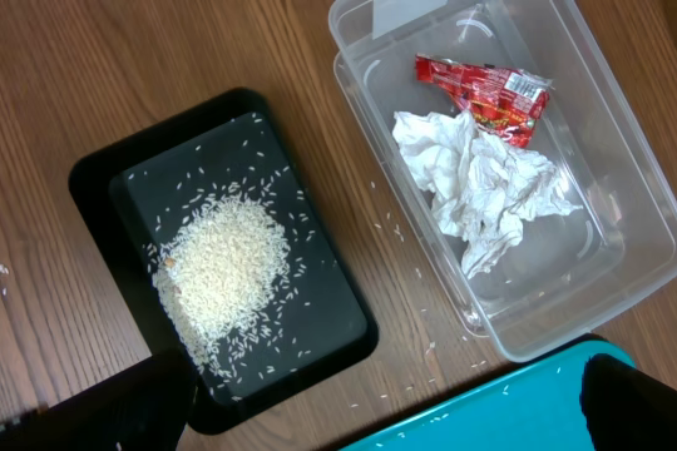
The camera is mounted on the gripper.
(1) Which way, left or right, should the teal tray located at [518, 414] be dragged across the image to reach the black tray located at [125, 177]?
Solution: left
(2) If the gripper travels 400 millimeters the way it's pointing, do its fingertips stop short of the point level with the teal tray located at [518, 414]? Yes or no?
Solution: No.
(3) The black tray located at [125, 177] is the goal: which vertical direction on screen gets the teal tray located at [518, 414] there?
Solution: up
